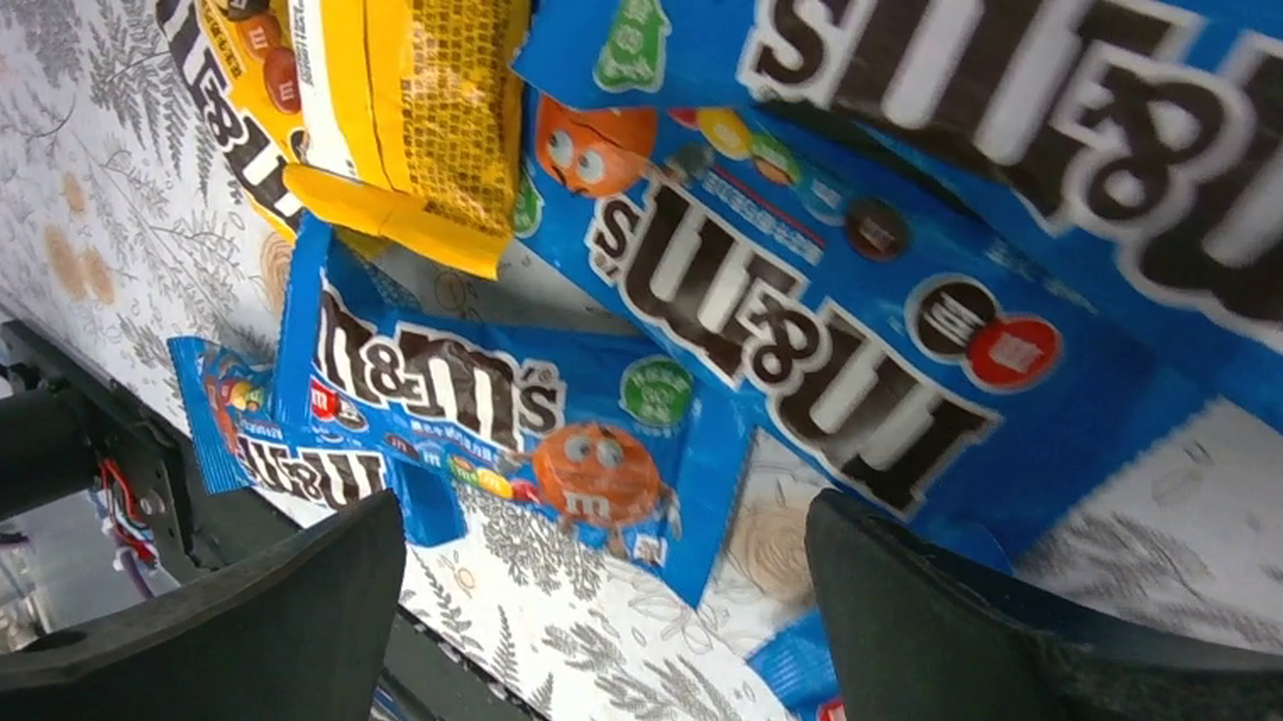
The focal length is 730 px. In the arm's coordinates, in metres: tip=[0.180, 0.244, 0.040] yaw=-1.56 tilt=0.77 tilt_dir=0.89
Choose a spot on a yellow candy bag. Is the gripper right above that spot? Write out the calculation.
Yellow candy bag: at (408, 85)
Spot straight below the gripper: (666, 461)
Offset right in the image ≈ -0.046 m
Offset up in the image ≈ 0.080 m
Image right, in the arm's axes = (cos(yaw), sin(yaw)) = (cos(-1.56), sin(-1.56)) = (0.011, -1.000)
Image up, in the arm's axes = (-sin(yaw), cos(yaw)) = (1.000, 0.011)
Move = offset right × image right + offset up × image up = -0.046 × (0.011, -1.000) + 0.080 × (1.000, 0.011) = (0.079, 0.047) m
Goal = tip + move = (0.180, 0.244) + (0.079, 0.047) = (0.259, 0.291) m
Distance to move = √(0.079² + 0.047²) = 0.092 m
Lined up (within 0.02 m)? 0.092 ≥ 0.02, so no
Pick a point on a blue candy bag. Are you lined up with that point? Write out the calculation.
Blue candy bag: at (836, 300)
Spot straight below the gripper: (666, 461)
Offset right in the image ≈ 0.036 m
Offset up in the image ≈ 0.045 m
Image right, in the arm's axes = (cos(yaw), sin(yaw)) = (cos(-1.56), sin(-1.56)) = (0.011, -1.000)
Image up, in the arm's axes = (-sin(yaw), cos(yaw)) = (1.000, 0.011)
Move = offset right × image right + offset up × image up = 0.036 × (0.011, -1.000) + 0.045 × (1.000, 0.011) = (0.045, -0.036) m
Goal = tip + move = (0.180, 0.244) + (0.045, -0.036) = (0.225, 0.208) m
Distance to move = √(0.045² + (-0.036)²) = 0.058 m
Lined up (within 0.02 m)? 0.058 ≥ 0.02, so no
